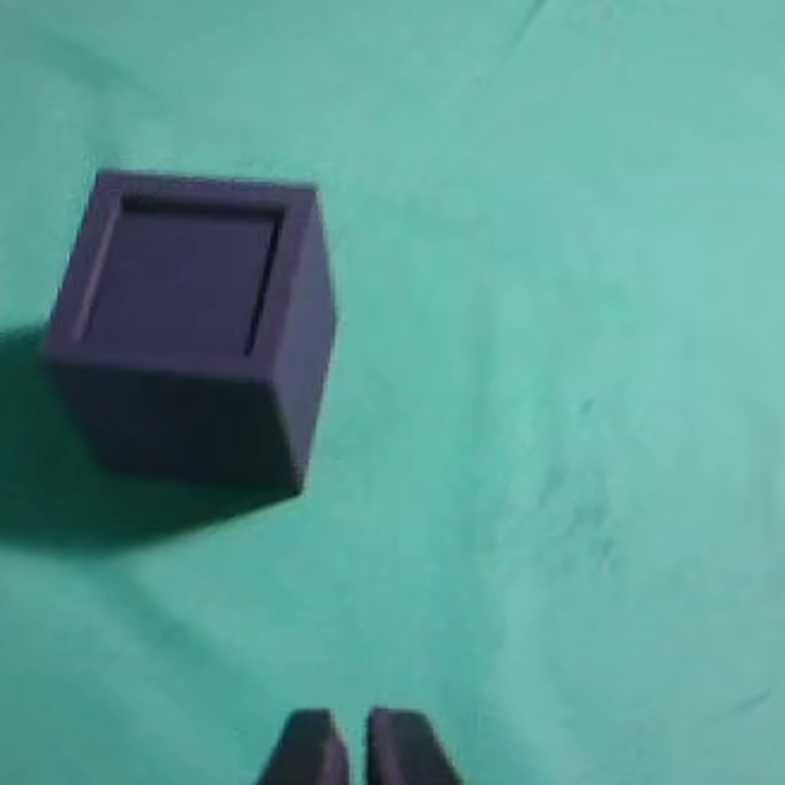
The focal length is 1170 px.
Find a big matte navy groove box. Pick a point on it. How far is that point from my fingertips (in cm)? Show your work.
Where the fingertips would meet: pixel (343, 700), depth ≈ 12.1 cm
Big matte navy groove box: pixel (192, 355), depth ≈ 37.6 cm
Forward = object depth − fingertip depth = 37.6 − 12.1 = 25.5 cm
Right of the fingertips ≈ -5.1 cm
Down from the fingertips ≈ -5.7 cm
Total distance = √(forward² + right² + down²) = √(25.5² + (-5.1)² + (-5.7)²) = 26.6 cm
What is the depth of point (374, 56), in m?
0.54
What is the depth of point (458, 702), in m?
0.40
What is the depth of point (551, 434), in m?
0.45
